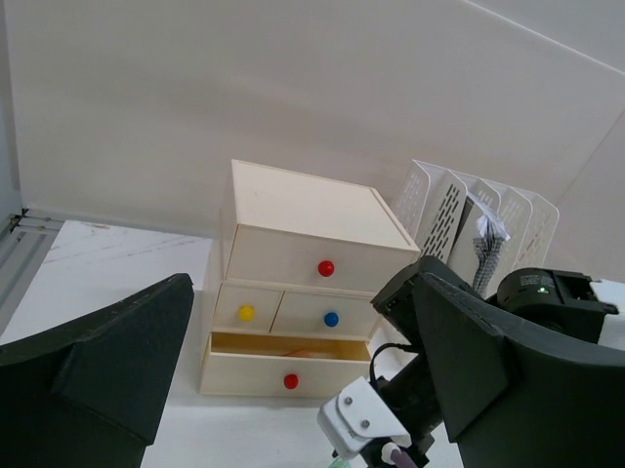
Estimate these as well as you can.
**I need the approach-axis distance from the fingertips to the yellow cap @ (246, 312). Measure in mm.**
In the gripper's forward direction, the gap from the tips to the yellow cap @ (246, 312) measures 138 millimetres.

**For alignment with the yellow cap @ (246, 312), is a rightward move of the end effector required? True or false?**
False

